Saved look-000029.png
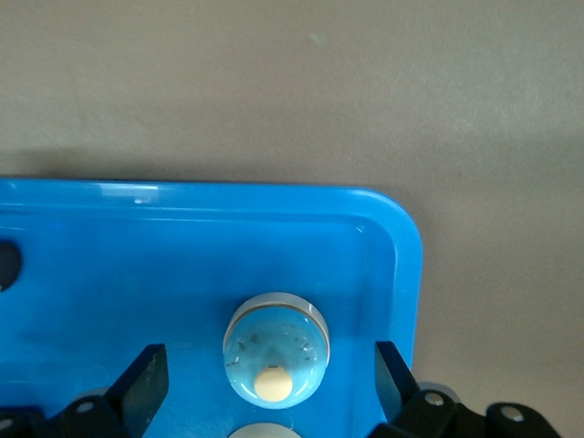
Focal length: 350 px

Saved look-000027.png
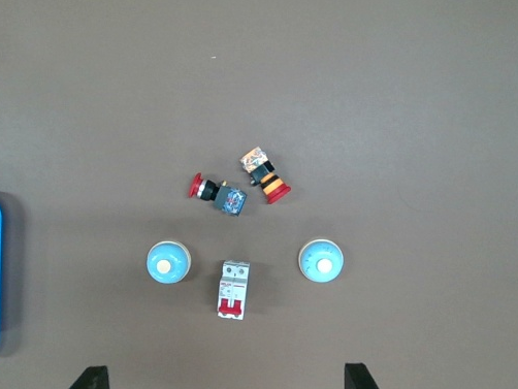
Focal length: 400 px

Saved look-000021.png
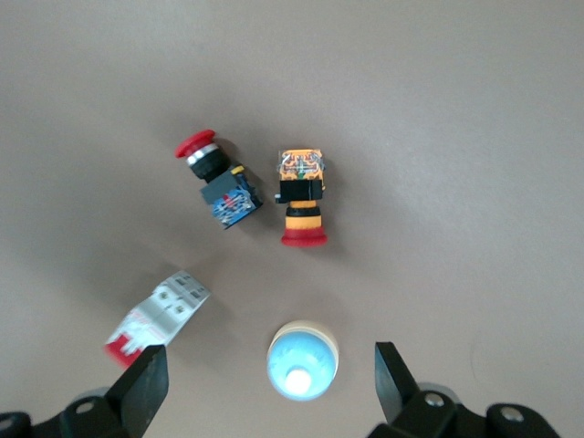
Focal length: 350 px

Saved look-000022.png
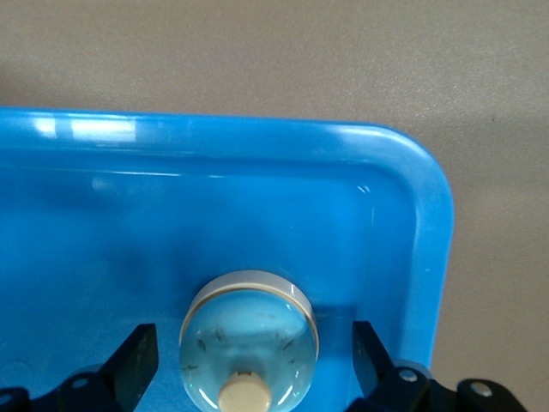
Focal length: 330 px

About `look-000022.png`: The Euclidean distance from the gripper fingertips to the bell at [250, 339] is four centimetres.
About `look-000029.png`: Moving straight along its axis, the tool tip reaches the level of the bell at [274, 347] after two centimetres.
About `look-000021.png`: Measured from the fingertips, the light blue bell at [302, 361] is fourteen centimetres away.
